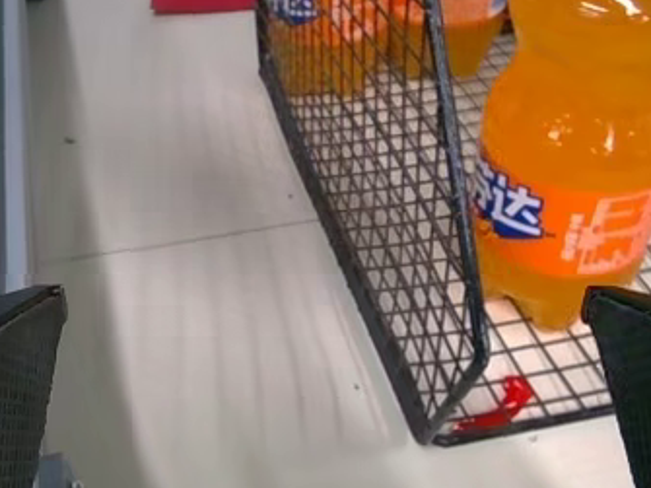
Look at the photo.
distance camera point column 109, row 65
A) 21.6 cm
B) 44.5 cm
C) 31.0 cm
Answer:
B
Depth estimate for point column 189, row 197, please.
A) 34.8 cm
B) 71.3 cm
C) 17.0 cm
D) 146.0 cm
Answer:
A
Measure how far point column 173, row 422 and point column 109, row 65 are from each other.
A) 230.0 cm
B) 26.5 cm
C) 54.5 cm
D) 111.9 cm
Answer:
B
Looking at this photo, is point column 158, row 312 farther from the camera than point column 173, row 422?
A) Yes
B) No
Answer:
A
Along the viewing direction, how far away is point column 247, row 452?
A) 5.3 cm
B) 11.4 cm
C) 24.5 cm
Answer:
C
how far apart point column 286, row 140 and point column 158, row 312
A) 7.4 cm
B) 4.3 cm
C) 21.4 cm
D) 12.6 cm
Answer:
D
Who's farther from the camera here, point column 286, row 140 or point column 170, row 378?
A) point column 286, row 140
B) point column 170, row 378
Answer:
A
